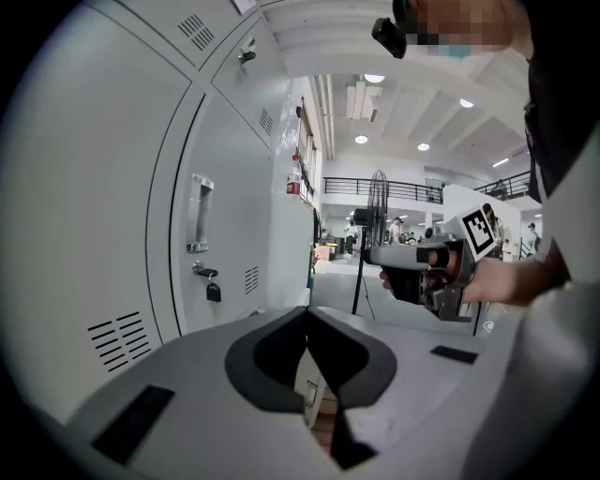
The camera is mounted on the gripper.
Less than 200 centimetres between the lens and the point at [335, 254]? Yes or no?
no
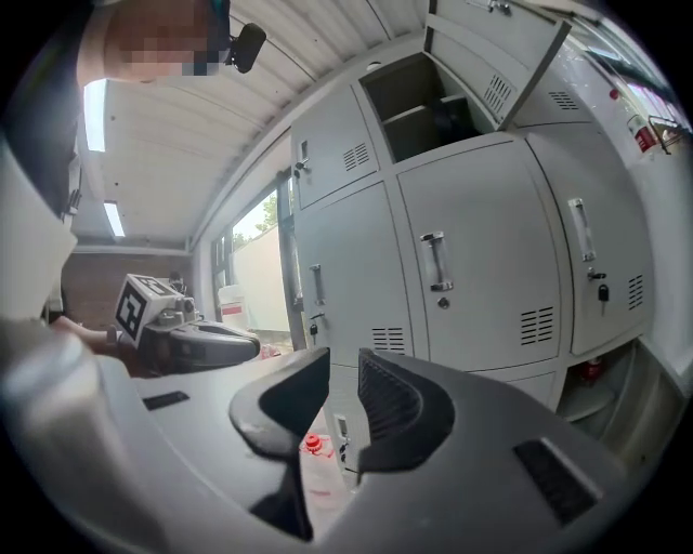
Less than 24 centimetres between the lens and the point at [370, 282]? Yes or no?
no
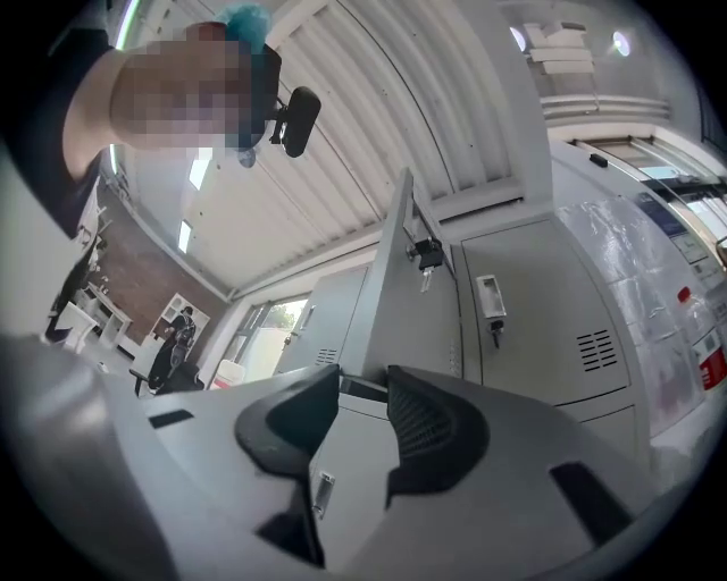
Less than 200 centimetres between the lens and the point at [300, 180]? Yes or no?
yes
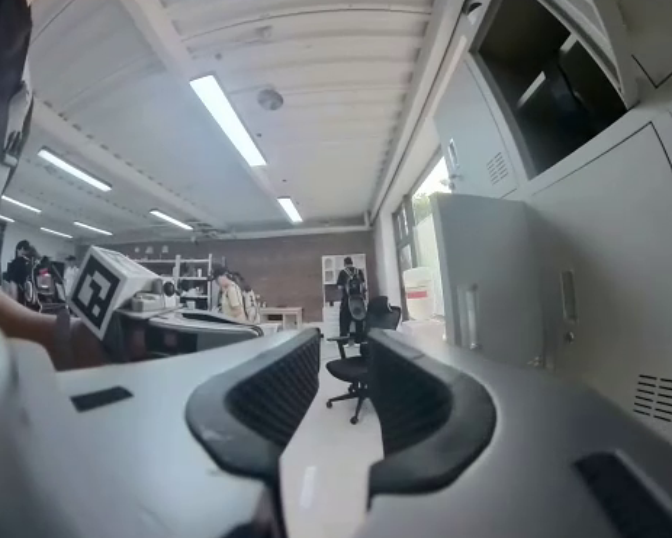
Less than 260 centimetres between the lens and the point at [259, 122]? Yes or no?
yes
